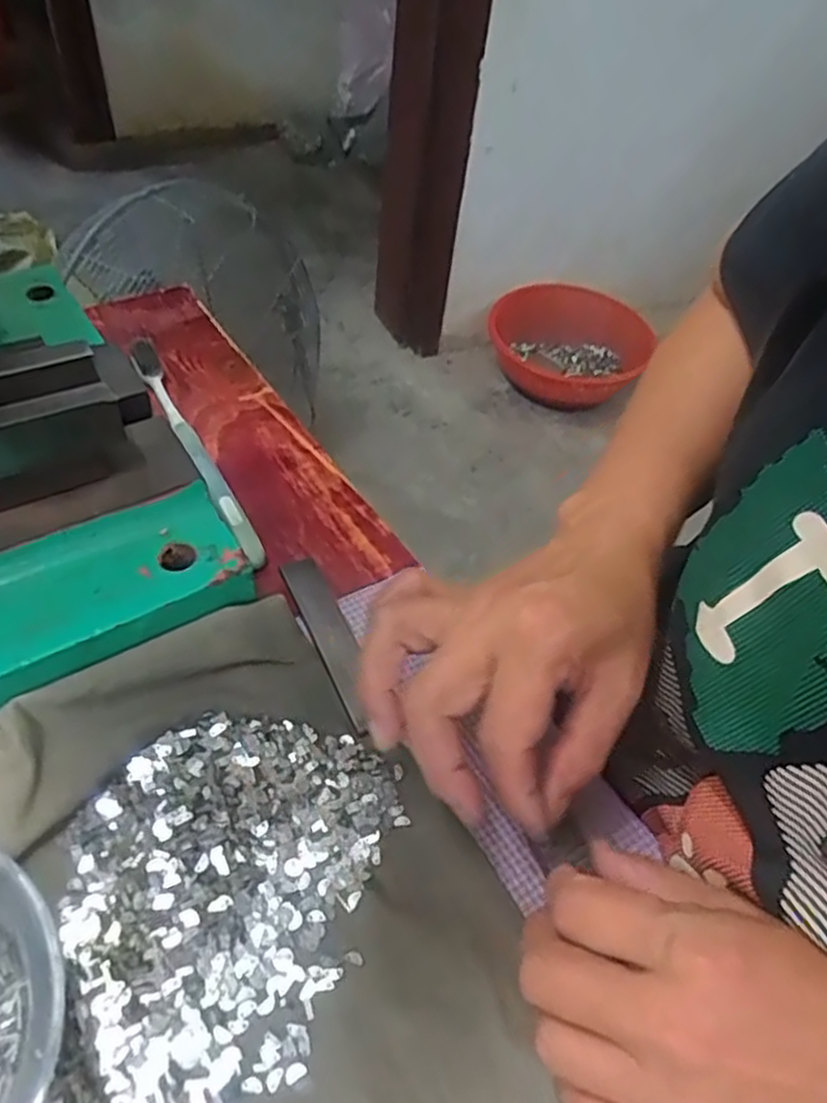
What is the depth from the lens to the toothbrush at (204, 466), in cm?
41.6
